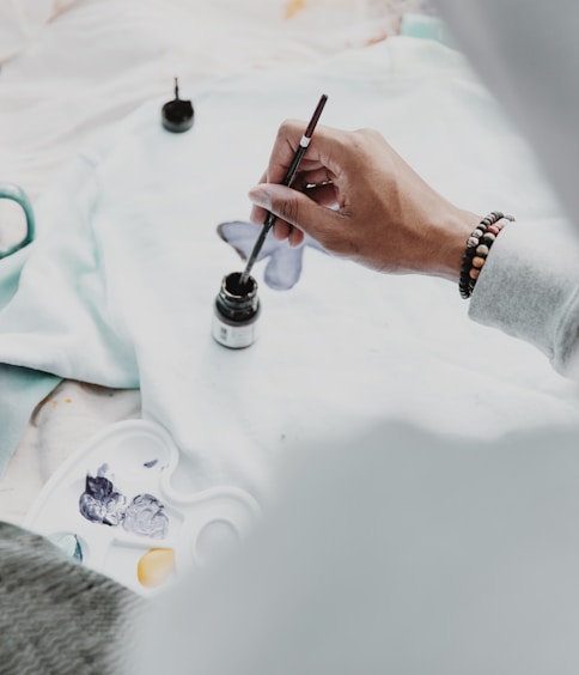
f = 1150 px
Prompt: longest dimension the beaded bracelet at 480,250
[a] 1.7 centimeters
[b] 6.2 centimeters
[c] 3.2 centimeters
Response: b

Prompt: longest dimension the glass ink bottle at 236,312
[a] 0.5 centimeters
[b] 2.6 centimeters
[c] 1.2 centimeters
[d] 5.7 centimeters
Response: d

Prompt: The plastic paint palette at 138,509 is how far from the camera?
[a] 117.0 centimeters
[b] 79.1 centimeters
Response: b

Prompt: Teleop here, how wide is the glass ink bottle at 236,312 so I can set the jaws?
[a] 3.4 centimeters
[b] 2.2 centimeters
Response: a

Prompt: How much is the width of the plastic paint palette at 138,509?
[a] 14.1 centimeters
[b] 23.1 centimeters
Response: a

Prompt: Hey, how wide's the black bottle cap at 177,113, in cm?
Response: 2.8 centimeters

